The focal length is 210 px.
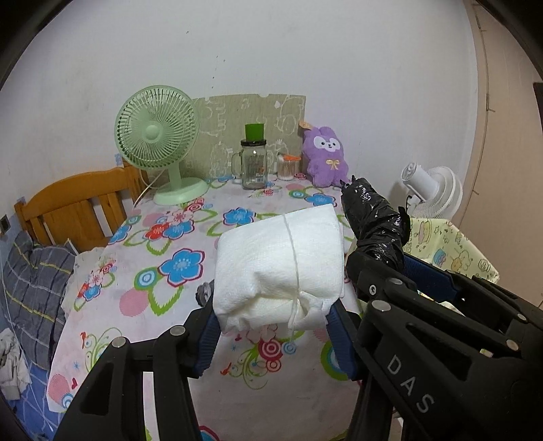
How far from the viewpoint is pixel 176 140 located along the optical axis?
40.5 centimetres

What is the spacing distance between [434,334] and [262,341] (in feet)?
0.707

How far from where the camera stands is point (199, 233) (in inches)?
16.01

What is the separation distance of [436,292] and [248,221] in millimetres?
384

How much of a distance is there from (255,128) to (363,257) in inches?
19.82

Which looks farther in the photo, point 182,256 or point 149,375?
point 182,256

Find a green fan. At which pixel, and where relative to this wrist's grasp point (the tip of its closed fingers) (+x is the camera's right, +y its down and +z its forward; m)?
(160, 142), offset (-0.257, -0.248, 0.258)

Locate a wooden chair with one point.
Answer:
[75, 210]

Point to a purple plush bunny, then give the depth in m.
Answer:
(326, 159), 0.585 m

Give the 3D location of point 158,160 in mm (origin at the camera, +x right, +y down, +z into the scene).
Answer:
(-275, -183, 422)

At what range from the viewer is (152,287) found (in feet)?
0.931

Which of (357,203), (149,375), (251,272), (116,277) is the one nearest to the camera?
(251,272)

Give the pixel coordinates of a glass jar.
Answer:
[255, 166]

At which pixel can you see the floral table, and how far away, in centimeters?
[163, 271], 31.4 centimeters

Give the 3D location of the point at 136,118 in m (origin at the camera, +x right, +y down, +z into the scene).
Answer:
(-0.307, -0.266, 0.336)

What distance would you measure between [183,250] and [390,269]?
351mm

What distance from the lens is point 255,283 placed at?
0.292 feet

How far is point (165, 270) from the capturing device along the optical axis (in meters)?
0.316

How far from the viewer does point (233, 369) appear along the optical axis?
19.4cm

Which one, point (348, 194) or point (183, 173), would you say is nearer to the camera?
point (348, 194)

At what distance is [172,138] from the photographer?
39.9 cm

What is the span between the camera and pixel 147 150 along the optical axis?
0.389 metres

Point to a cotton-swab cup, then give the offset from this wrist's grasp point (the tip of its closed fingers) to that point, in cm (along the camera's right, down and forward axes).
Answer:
(288, 166), offset (4.8, -25.4, 49.6)
